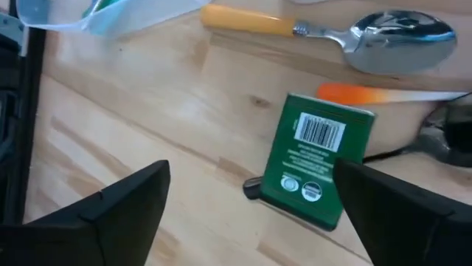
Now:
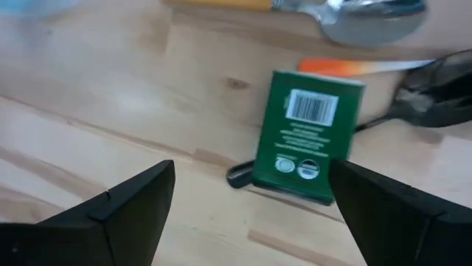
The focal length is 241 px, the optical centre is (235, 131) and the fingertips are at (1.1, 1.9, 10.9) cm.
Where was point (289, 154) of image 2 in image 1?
[294, 174]
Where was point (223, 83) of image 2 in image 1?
[247, 100]
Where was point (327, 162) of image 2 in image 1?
[331, 187]
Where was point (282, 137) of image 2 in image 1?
[289, 156]
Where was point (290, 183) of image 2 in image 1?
[294, 203]
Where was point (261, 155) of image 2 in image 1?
[268, 171]
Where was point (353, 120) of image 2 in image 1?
[361, 149]
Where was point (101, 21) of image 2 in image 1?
[158, 42]
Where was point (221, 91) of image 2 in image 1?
[245, 108]
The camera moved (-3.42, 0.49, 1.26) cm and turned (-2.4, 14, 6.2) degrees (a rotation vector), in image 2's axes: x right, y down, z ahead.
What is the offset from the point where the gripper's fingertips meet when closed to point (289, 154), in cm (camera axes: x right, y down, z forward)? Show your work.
Match in image 1: (294, 174)
Lens distortion: small
With the camera's turn undone = (294, 174) rotated by (2.4, -14, -6.2) degrees = (237, 159)
Parallax in x = 237 − 289 = -52 px
Pixels from centre = 237 − 235 = 2 px
Depth = (focal length × move right − pixels from centre × move ahead) ÷ parallax = (241 × (-3.42) − 2 × 1.26) ÷ (-52) = (-824.22 − 2.52) ÷ (-52) = -826.74 ÷ (-52) = 15.9 cm
Right of the camera = (x − centre x) × depth ÷ focal length = (289 − 235) × 15.9 ÷ 241 = 3.6 cm
Down from the camera = (y − centre y) × depth ÷ focal length = (154 − 131) × 15.9 ÷ 241 = 1.5 cm
Offset = (right, down, depth) − fingertips = (3.6, 1.5, 15.9) − (1.1, 1.9, 10.9) = (2.5, -0.4, 5.0) cm
Between the fingers? no
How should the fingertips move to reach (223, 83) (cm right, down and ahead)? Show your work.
Match in image 1: (247, 100)
Lens distortion: small
With the camera's turn undone = (247, 100) rotated by (2.4, -14, -6.2) degrees = (183, 91)
Parallax in x = 183 − 223 = -40 px
Pixels from centre = 183 − 235 = -52 px
Depth = (focal length × move right − pixels from centre × move ahead) ÷ parallax = (241 × (-3.42) − (-52) × 1.26) ÷ (-40) = (-824.22 − (-65.52)) ÷ (-40) = -758.7 ÷ (-40) = 19.0 cm
Right of the camera = (x − centre x) × depth ÷ focal length = (223 − 235) × 19.0 ÷ 241 = -0.9 cm
Down from the camera = (y − centre y) × depth ÷ focal length = (83 − 131) × 19.0 ÷ 241 = -3.8 cm
Offset = (right, down, depth) − fingertips = (-0.9, -3.8, 19.0) − (1.1, 1.9, 10.9) = (-2.0, -5.7, 8.1) cm
Between the fingers? no
